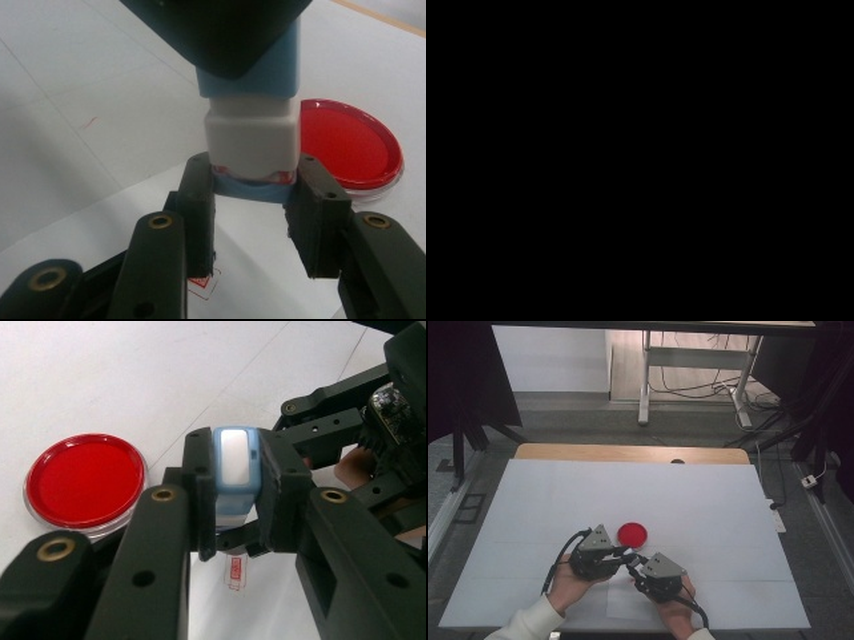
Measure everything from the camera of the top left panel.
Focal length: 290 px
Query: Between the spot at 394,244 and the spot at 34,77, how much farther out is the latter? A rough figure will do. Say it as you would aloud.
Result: Fifteen centimetres
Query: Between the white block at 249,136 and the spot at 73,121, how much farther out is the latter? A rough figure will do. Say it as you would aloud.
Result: Ten centimetres
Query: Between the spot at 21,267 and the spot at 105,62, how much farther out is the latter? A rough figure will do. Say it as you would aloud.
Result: Eleven centimetres
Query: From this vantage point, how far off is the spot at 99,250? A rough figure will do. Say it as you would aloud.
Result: Thirteen centimetres
